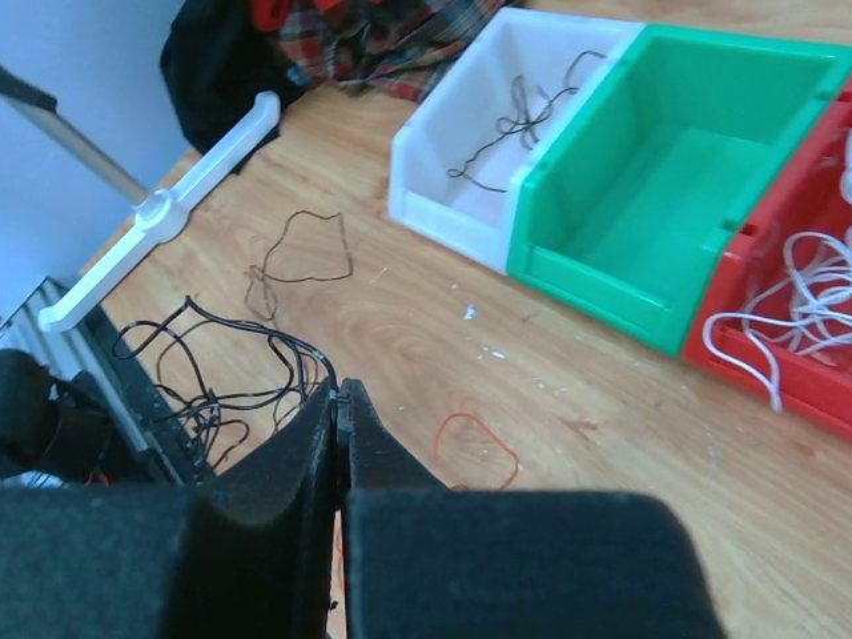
The green rectangular bin located at (647, 183), length end to end?
[1] 34.2 cm [2] 18.5 cm [3] 63.3 cm

[2] 18.5 cm

If I'm looking through this camera, how far away is the green rectangular bin located at (647, 183)?
[1] 40.4 cm [2] 165.4 cm [3] 64.6 cm [4] 103.4 cm

[1] 40.4 cm

Estimate the camera's range to the white bin located at (530, 45).
[1] 44.6 cm [2] 98.2 cm [3] 66.1 cm [4] 30.0 cm

[1] 44.6 cm

